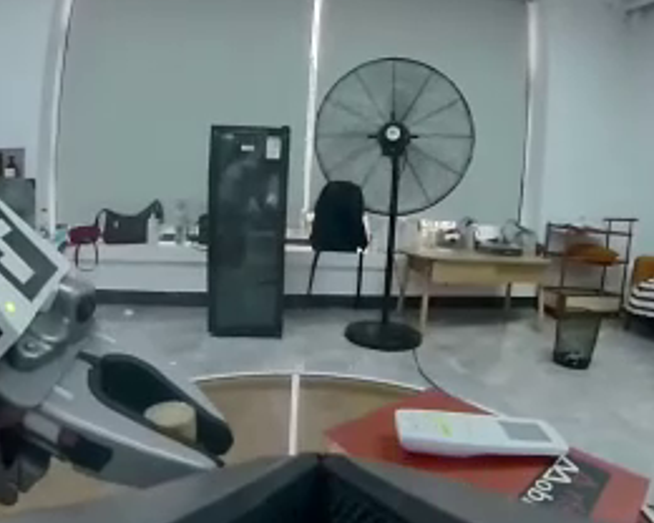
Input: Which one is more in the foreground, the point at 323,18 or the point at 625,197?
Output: the point at 323,18
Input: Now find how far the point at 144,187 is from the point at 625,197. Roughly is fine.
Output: 377 cm
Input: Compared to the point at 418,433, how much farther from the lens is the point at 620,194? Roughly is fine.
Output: 255 cm
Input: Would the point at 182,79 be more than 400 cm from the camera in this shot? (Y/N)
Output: N
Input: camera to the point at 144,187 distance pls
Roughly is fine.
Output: 232 cm
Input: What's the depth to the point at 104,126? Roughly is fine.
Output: 221 cm
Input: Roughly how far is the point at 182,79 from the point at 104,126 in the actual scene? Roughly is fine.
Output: 60 cm
